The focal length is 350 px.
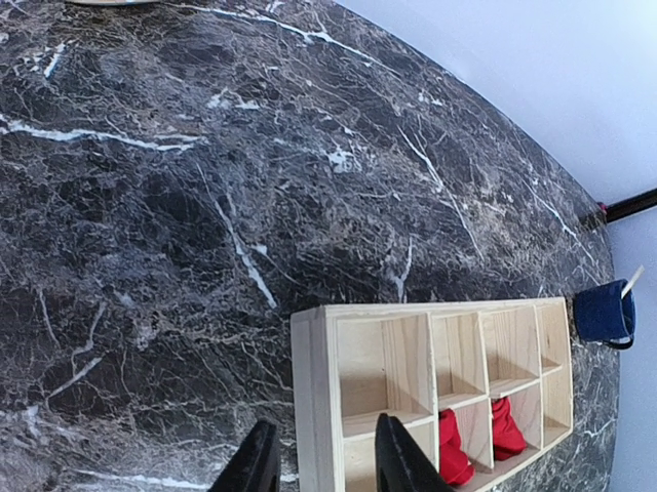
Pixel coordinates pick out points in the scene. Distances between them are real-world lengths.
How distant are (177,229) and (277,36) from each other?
0.227 meters

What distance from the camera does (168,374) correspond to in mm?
195

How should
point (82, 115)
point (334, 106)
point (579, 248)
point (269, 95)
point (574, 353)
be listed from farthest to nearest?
point (579, 248)
point (574, 353)
point (334, 106)
point (269, 95)
point (82, 115)

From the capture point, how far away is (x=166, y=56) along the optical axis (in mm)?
251

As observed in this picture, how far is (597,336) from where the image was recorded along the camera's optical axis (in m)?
0.404

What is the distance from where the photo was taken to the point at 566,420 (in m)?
0.296

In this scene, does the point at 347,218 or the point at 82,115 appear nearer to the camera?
the point at 82,115

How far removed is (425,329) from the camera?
0.228m

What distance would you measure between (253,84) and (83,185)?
16.5cm

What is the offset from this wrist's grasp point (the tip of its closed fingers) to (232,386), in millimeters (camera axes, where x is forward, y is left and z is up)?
(120, 59, -38)

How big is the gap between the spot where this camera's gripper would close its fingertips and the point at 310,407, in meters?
0.121

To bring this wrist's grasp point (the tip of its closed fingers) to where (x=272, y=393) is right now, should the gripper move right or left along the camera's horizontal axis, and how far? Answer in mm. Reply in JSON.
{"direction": "left", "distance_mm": 34}

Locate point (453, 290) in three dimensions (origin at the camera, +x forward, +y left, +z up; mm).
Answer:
(322, -128, -42)

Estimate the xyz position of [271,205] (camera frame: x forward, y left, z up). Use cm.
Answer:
(25.9, 3.6, 3.1)

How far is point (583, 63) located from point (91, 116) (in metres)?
0.615

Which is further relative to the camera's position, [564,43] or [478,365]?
[564,43]

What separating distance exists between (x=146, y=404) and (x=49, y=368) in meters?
0.065

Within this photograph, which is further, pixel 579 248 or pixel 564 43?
pixel 579 248

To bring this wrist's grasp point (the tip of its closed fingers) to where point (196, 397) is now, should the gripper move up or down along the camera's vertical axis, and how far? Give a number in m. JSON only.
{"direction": "down", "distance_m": 0.042}

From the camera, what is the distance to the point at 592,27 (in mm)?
318

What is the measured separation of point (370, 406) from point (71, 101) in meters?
0.325

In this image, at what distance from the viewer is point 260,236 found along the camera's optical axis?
0.248 meters

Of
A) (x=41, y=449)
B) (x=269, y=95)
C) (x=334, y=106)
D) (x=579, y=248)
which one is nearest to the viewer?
(x=41, y=449)

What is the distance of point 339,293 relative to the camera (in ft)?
0.867

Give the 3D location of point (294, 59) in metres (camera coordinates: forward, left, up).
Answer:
(0.312, 0.026, 0.184)

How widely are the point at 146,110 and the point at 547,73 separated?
0.539 meters

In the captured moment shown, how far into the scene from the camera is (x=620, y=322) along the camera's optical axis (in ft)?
1.186
